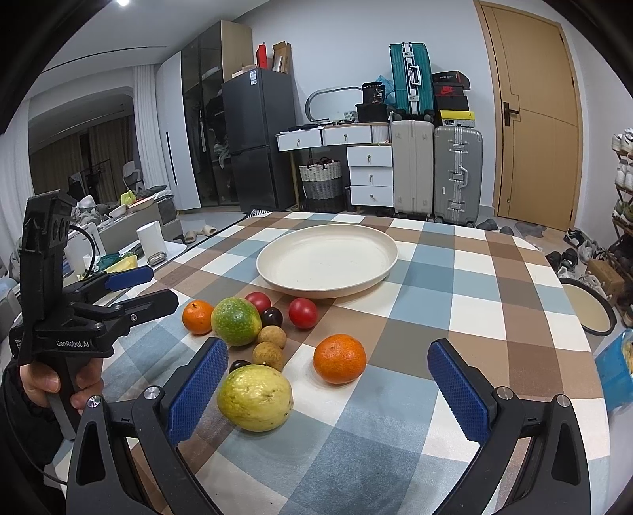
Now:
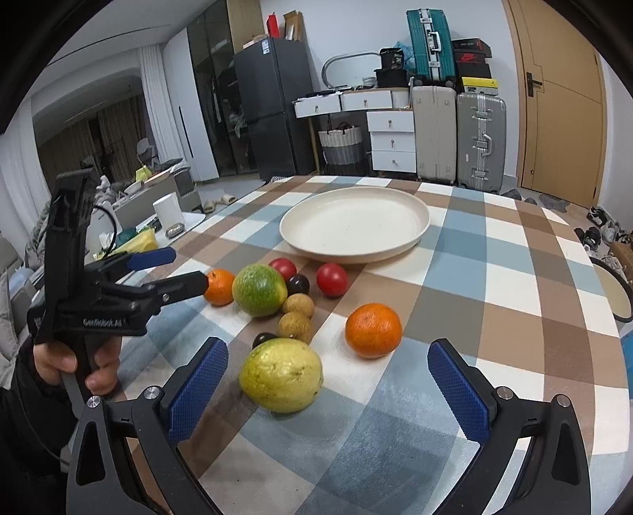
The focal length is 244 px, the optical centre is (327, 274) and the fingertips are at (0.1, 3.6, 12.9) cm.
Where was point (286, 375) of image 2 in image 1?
[258, 396]
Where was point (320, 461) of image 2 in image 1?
[292, 476]
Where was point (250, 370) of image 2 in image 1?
[226, 391]
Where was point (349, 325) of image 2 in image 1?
[317, 353]
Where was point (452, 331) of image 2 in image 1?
[416, 358]
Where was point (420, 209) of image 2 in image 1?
[389, 245]
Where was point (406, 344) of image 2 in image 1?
[371, 371]
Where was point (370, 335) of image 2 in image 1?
[335, 363]
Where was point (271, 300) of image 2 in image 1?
[247, 331]
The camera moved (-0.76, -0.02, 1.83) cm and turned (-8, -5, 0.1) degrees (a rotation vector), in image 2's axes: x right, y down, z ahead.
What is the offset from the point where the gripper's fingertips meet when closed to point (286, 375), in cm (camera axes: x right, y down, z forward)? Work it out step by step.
In image 1: (258, 396)
Lens distortion: too large to triangulate
Depth ≈ 12.5 cm
Right of the camera ≈ -2.3 cm
Down from the camera ≈ 5.5 cm
Offset = (right, down, depth) - fingertips = (-2.3, 5.5, 12.5) - (0.1, 3.6, 12.9) = (-2.4, 1.9, -0.4) cm
Between the fingers? maybe
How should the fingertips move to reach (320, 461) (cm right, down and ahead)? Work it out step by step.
In image 1: (292, 476)
Lens distortion: too large to triangulate
Depth ≈ 11.7 cm
Right of the camera ≈ -0.5 cm
Down from the camera ≈ 11.4 cm
Offset = (right, down, depth) - fingertips = (-0.5, 11.4, 11.7) - (0.1, 3.6, 12.9) = (-0.6, 7.8, -1.2) cm
Between the fingers? no
